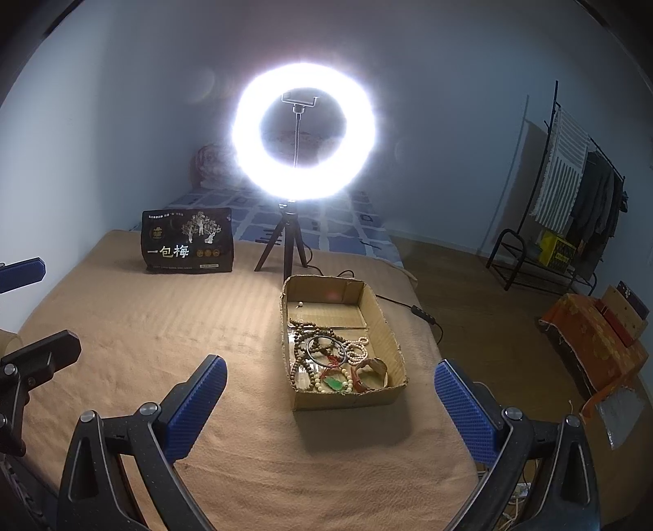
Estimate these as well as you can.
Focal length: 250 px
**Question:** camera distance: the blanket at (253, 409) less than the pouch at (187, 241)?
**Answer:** yes

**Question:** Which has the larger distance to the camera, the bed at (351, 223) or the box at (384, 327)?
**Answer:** the bed

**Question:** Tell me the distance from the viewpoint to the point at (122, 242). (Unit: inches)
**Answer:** 23.1 in

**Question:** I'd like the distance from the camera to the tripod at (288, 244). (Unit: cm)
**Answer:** 53.1 cm

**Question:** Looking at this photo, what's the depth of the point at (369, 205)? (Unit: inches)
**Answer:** 53.0 in

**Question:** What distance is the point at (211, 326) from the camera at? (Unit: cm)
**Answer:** 42.9 cm

